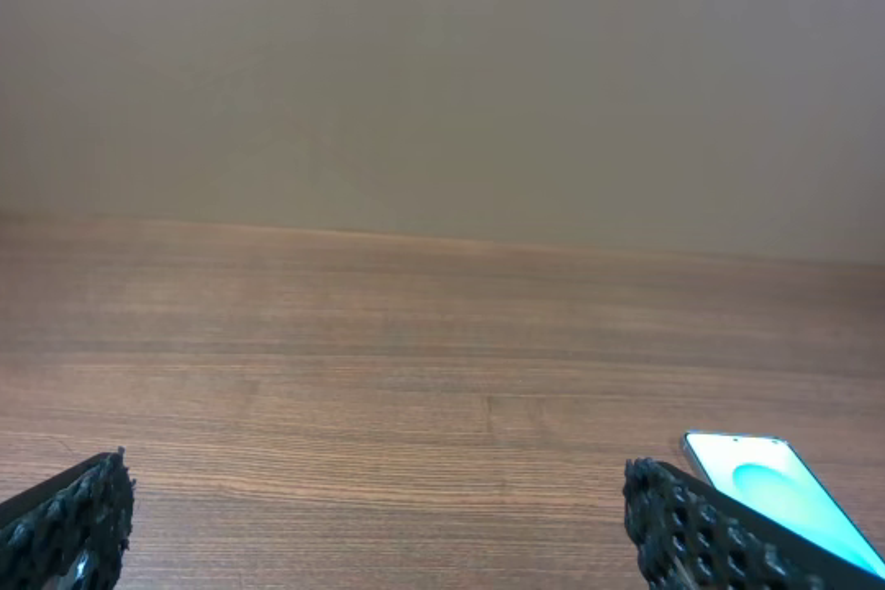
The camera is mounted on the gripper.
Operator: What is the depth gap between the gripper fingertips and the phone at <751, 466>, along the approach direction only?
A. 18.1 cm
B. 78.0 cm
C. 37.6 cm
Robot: A. 18.1 cm
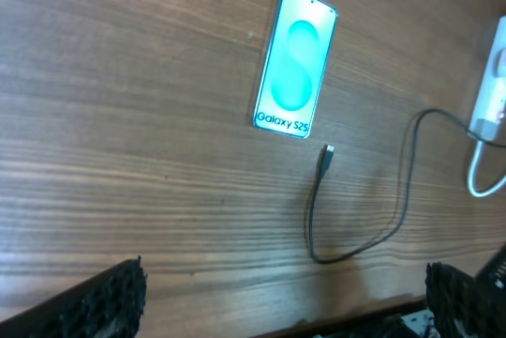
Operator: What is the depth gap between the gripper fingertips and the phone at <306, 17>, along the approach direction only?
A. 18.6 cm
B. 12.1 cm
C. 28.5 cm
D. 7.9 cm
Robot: C. 28.5 cm
